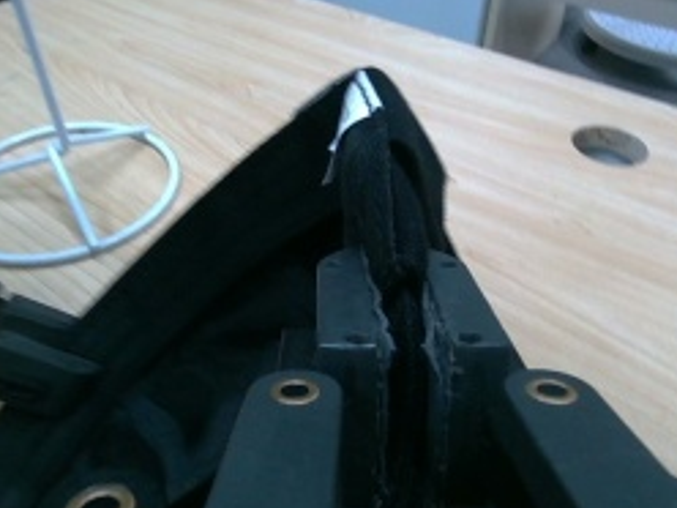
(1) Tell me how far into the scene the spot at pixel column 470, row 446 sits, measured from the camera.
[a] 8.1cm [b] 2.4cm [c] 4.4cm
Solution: a
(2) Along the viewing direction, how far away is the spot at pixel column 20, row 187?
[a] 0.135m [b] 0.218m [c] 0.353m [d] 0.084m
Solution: c
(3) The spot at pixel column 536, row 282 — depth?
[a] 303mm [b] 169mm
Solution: a
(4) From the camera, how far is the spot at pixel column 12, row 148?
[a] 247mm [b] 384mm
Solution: b
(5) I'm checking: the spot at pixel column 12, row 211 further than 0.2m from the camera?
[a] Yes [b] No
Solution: a
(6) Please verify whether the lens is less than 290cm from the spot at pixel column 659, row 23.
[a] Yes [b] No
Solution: a
